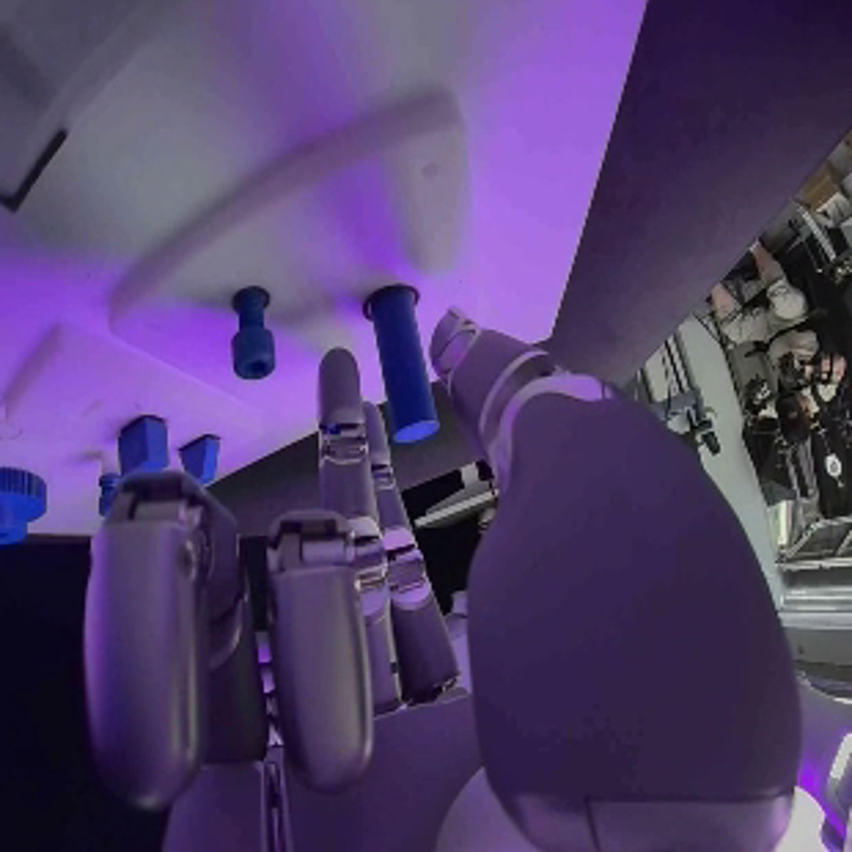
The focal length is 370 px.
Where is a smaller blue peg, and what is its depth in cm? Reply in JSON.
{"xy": [256, 331], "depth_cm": 9.1}
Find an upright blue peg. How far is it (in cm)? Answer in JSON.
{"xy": [399, 361], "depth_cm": 11.5}
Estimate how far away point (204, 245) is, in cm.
7.1
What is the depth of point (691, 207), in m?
0.144
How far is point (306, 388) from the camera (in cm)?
16.3
